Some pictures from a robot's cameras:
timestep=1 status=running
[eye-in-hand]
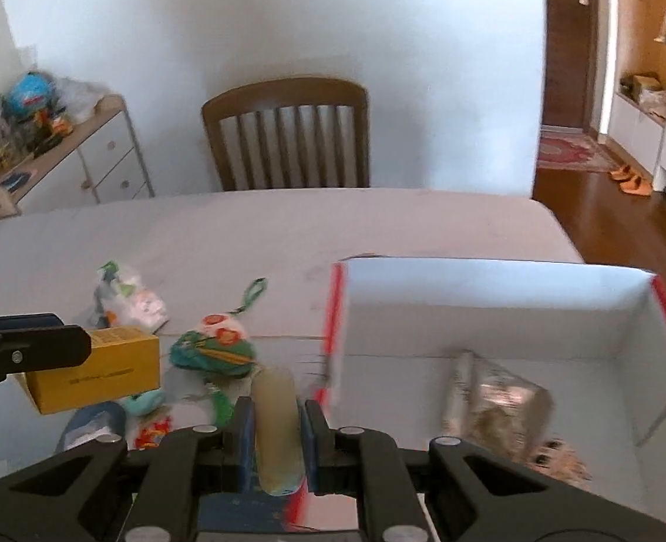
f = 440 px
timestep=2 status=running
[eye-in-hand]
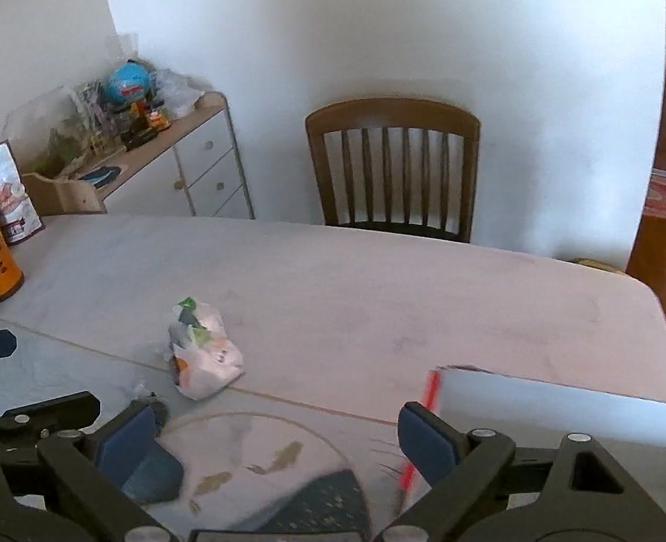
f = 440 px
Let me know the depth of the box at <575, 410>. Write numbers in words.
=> Twenty-seven centimetres.
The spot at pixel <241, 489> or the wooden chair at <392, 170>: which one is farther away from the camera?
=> The wooden chair at <392, 170>.
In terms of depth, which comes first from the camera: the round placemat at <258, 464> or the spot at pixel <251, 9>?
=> The round placemat at <258, 464>.
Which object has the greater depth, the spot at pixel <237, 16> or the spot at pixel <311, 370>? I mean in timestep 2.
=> The spot at pixel <237, 16>.
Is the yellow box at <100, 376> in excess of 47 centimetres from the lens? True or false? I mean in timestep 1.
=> False.
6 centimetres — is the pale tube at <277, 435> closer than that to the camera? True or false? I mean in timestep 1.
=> False.
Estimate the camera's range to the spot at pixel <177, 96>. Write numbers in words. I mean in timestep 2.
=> One hundred seventeen centimetres.
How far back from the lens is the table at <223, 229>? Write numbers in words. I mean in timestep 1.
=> Sixty centimetres.
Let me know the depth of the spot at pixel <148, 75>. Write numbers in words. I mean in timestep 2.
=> One hundred twenty-two centimetres.
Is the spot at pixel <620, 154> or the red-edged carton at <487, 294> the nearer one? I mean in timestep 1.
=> The red-edged carton at <487, 294>.
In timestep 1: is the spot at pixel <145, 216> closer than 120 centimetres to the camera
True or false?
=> True.
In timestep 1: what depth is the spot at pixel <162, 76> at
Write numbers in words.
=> One hundred eighteen centimetres.
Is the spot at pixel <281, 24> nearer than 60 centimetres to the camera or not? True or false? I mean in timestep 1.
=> False.
